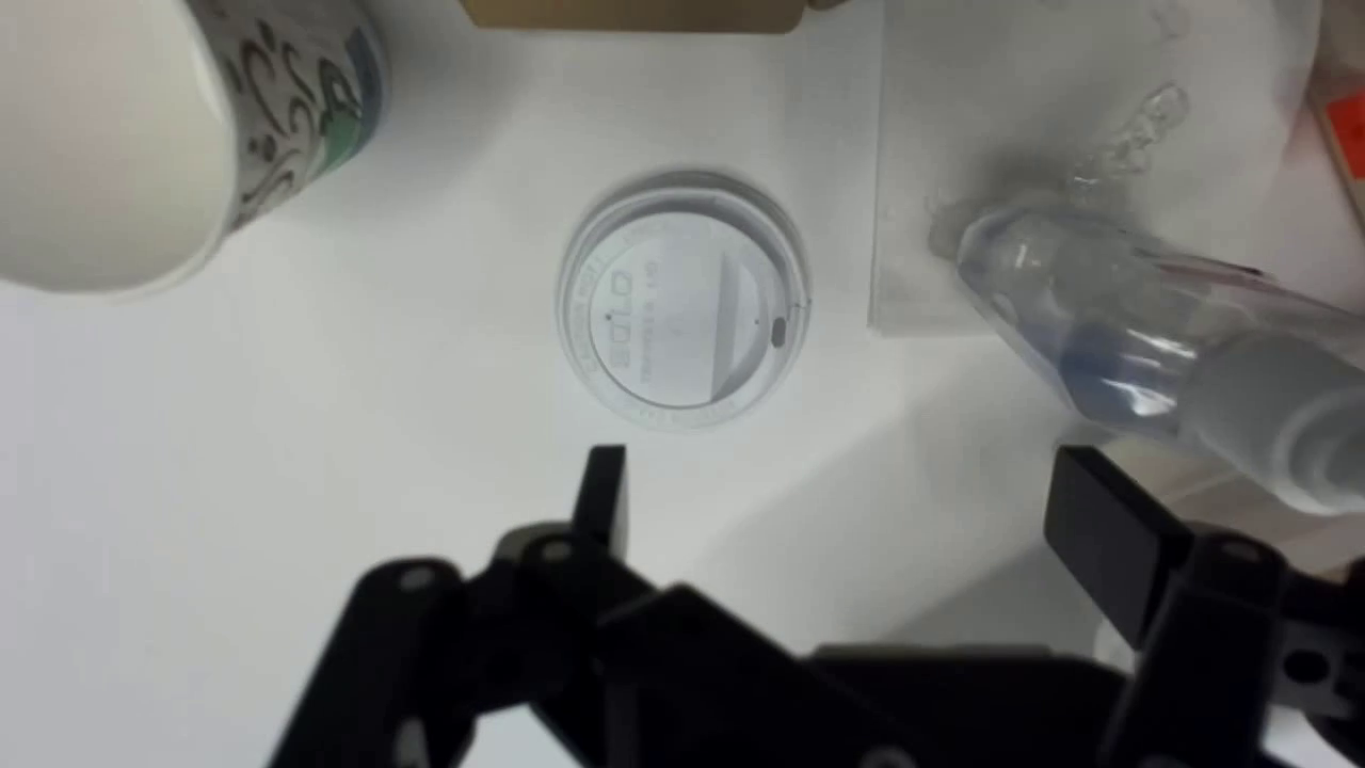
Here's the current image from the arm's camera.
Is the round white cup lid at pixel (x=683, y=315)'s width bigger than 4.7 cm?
yes
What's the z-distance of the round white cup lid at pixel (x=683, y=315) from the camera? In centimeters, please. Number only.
26.9
